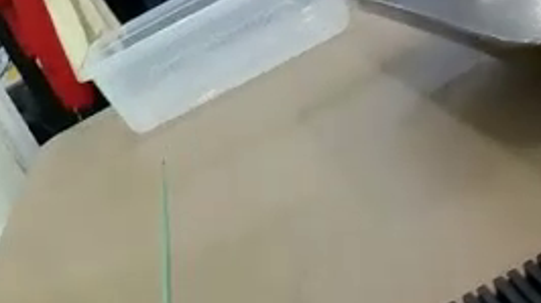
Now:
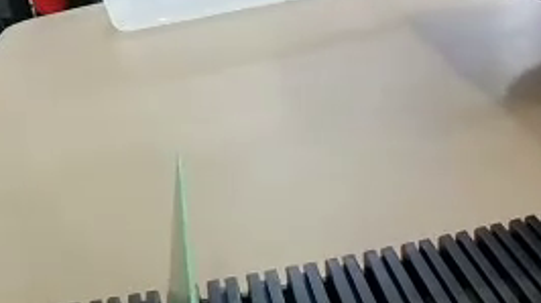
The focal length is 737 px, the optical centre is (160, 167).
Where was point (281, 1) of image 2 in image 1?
[281, 62]
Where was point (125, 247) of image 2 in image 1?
out of view
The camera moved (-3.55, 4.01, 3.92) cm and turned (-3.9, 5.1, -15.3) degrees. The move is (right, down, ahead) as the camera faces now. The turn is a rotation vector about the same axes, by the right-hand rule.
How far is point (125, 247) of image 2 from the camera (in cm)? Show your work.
In image 1: out of view, so can't triangulate
Estimated depth ≈ 37.1 cm
